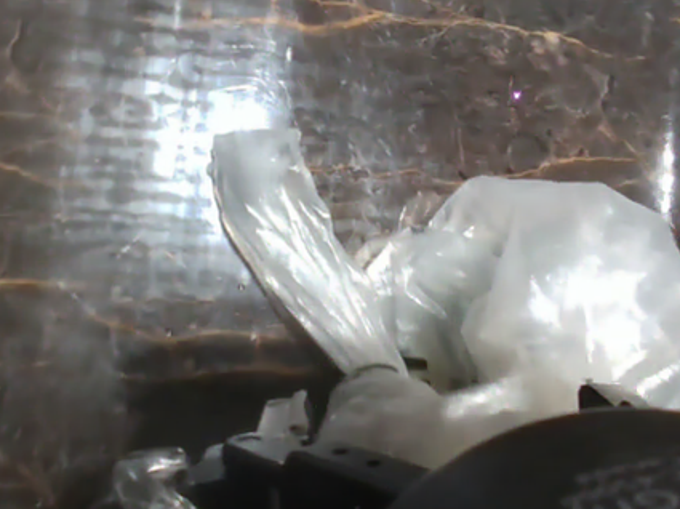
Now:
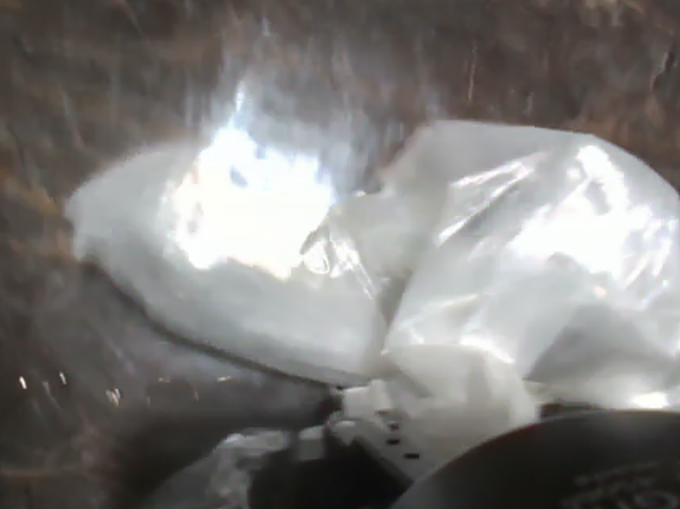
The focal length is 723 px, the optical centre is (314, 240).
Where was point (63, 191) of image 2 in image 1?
[171, 321]
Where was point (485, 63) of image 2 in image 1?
[467, 124]
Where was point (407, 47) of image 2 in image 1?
[403, 129]
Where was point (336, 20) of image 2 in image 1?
[342, 122]
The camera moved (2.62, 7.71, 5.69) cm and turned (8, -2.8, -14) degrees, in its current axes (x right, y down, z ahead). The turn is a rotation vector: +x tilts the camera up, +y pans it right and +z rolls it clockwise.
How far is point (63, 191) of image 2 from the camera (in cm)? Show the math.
In image 1: (171, 321)
Lens distortion: small
Corrected for the turn = (171, 321) rotated by (-8, 2.8, 14) degrees = (176, 390)
Parallax in y = 390 - 191 = 199 px
Pixels from centre = 390 - 240 = 150 px
Depth = (focal length * move down - pixels from centre * move ahead) / parallax = (723 * 7.71 - 150 * 5.69) / 199 = (5574.33 - 853.5) / 199 = 4720.83 / 199 = 23.7 cm
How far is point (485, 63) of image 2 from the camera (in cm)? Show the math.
In image 1: (467, 124)
Lens distortion: small
Corrected for the turn = (467, 124) rotated by (-8, 2.8, 14) degrees = (514, 269)
Parallax in y = 269 - 63 = 206 px
Pixels from centre = 269 - 240 = 29 px
Depth = (focal length * move down - pixels from centre * move ahead) / parallax = (723 * 7.71 - 29 * 5.69) / 206 = (5574.33 - 165.01) / 206 = 5409.32 / 206 = 26.3 cm
